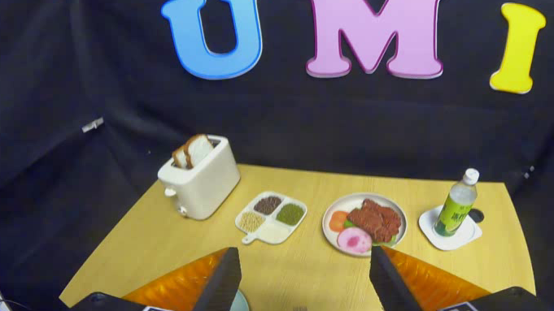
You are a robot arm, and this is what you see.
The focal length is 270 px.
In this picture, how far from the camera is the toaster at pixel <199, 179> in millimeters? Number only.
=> 655
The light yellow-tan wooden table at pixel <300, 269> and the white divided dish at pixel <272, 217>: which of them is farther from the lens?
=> white divided dish
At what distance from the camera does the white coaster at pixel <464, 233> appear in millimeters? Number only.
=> 478
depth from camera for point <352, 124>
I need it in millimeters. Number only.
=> 737
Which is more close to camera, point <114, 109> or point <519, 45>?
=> point <519, 45>
